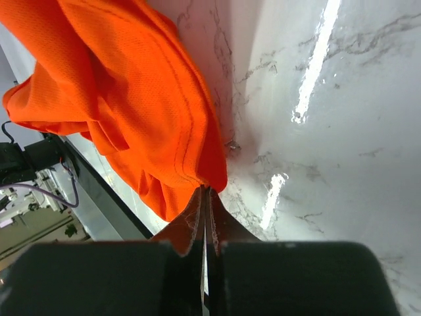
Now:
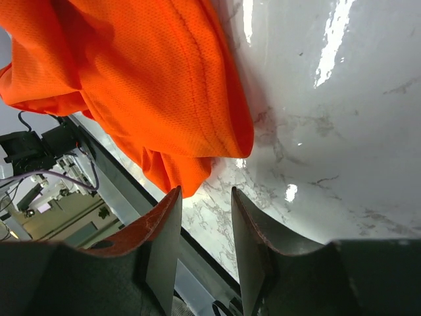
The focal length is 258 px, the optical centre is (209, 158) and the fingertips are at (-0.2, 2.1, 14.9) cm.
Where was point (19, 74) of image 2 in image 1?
[37, 99]
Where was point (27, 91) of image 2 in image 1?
[42, 114]
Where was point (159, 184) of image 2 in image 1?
[155, 208]
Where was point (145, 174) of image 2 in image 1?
[141, 198]
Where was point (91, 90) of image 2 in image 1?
[105, 120]
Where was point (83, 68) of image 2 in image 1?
[102, 105]
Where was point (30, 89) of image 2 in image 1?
[47, 113]
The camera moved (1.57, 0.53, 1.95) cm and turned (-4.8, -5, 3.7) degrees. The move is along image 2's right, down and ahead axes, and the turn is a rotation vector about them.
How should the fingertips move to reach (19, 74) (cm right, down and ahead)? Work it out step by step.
Match in image 1: (37, 99)
Lens distortion: small
Corrected for the turn = (37, 99) rotated by (4.8, 5, -3.7) degrees = (61, 90)
Shift in x = 61 - 19 = 42 px
Pixels from centre = 61 - 209 = -148 px
Depth = (focal length * move right - pixels from centre * move ahead) / shift = (258 * 1.57 - (-148) * 1.95) / 42 = (405.06 - (-288.6)) / 42 = 693.66 / 42 = 16.5 cm
Right of the camera: about -12.3 cm
Down from the camera: about -5.5 cm
From the fingertips = (right, down, depth) - fingertips = (-12.3, -5.5, 16.5) - (-0.2, 2.1, 14.9) = (-12.1, -7.6, 1.6) cm
Between the fingers? no
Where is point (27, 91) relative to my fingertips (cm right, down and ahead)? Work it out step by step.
Match in image 1: (42, 114)
Lens distortion: small
Corrected for the turn = (42, 114) rotated by (4.8, 5, -3.7) degrees = (67, 104)
Shift in x = 67 - 27 = 40 px
Pixels from centre = 67 - 209 = -142 px
Depth = (focal length * move right - pixels from centre * move ahead) / shift = (258 * 1.57 - (-142) * 1.95) / 40 = (405.06 - (-276.9)) / 40 = 681.96 / 40 = 17.0 cm
Right of the camera = (x - centre x) * depth / focal length = (27 - 209) * 17.0 / 258 = -12.0 cm
Down from the camera = (y - centre y) * depth / focal length = (91 - 158) * 17.0 / 258 = -4.4 cm
From the fingertips = (right, down, depth) - fingertips = (-12.0, -4.4, 17.0) - (-0.2, 2.1, 14.9) = (-11.8, -6.5, 2.1) cm
Between the fingers? no
